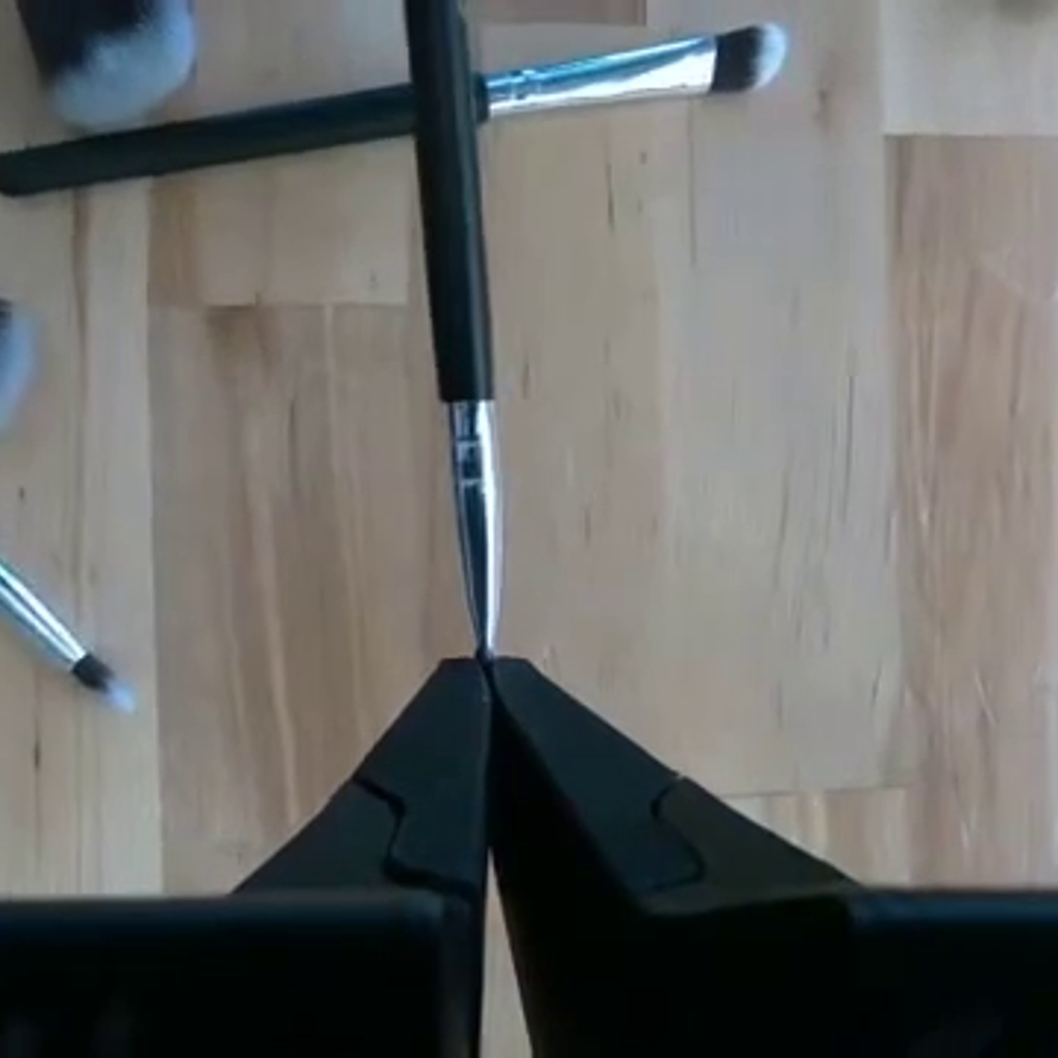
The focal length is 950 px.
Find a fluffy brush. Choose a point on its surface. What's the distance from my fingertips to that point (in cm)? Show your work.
Where the fingertips would meet: pixel (502, 694), depth ~ 10.9 cm
Fluffy brush: pixel (116, 45), depth ~ 14.7 cm
Ahead = object depth - fingertip depth = 14.7 - 10.9 = 3.8 cm
Right of the fingertips ~ -5.6 cm
Down from the fingertips ~ -9.4 cm
Straight-line distance = sqrt(ahead**2 + right**2 + down**2) = sqrt(3.8**2 + (-5.6)**2 + (-9.4)**2) = 11.6 cm
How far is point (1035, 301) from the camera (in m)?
0.17
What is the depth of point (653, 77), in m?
0.16
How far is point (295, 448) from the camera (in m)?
0.16
